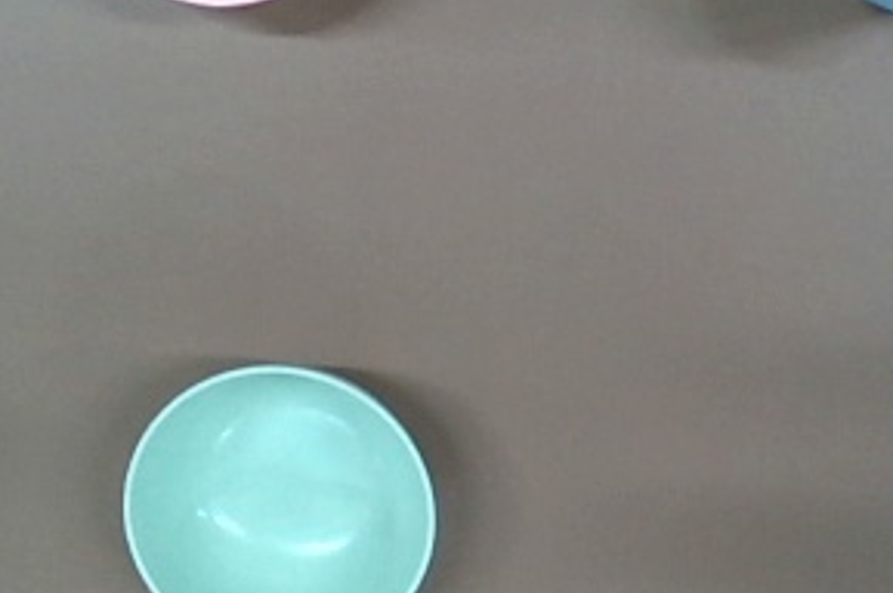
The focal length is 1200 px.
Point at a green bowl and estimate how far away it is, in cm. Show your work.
Location: (279, 495)
Edge pixels: (125, 512), (434, 512)
Span in the image = 434 - 125 = 309 px
Physical span: about 13.6 cm
Distance = focal length * physical span / span in the image = 1200 * 13.6 / 309 = 52.8 cm
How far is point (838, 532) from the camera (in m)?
0.562
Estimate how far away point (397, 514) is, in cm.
55.3
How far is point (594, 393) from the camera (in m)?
0.552
